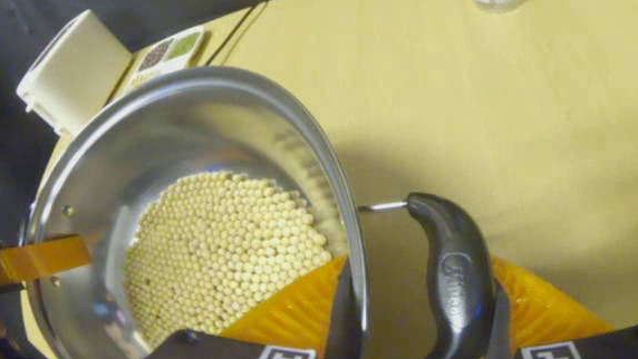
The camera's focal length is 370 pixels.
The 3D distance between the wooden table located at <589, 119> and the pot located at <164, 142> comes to 12.5 inches.
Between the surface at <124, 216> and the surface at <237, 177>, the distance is 4.8 inches.
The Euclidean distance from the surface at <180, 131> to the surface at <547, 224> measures 10.0 inches.
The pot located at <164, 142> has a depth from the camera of 9.5 inches.
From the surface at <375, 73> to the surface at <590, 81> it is 8.1 inches.
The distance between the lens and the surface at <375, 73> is 13.2 inches.
